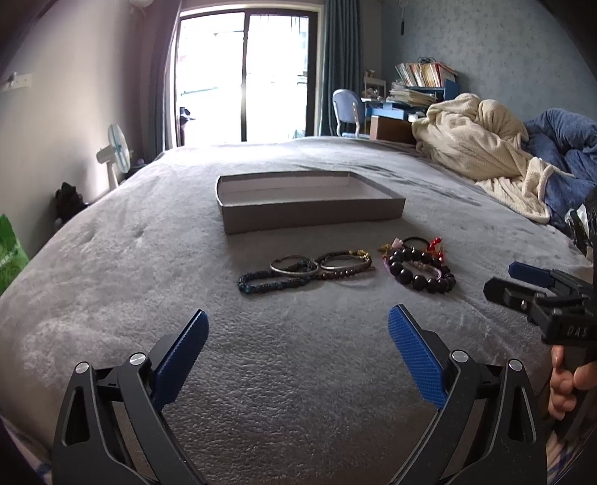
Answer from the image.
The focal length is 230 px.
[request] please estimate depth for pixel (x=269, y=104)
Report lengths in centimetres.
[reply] about 241.8 centimetres
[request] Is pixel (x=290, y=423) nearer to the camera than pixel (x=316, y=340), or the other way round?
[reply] pixel (x=290, y=423)
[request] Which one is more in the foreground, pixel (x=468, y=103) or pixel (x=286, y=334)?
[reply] pixel (x=286, y=334)
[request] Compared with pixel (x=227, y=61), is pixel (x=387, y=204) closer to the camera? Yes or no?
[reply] yes
